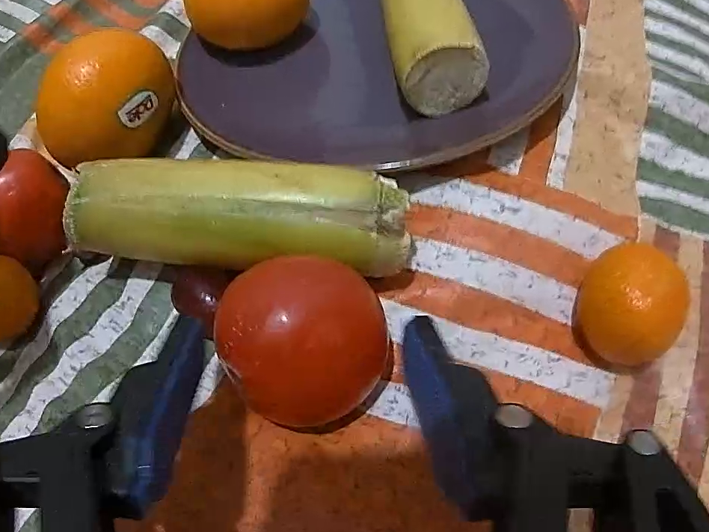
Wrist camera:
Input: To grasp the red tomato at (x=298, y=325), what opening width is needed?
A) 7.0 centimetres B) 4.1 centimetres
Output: B
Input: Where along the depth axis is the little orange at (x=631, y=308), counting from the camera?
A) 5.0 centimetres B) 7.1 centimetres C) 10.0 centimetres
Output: C
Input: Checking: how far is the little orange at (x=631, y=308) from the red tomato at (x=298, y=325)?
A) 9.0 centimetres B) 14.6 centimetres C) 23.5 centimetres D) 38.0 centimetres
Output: A
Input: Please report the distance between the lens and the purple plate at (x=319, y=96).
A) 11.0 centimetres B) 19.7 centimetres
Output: B
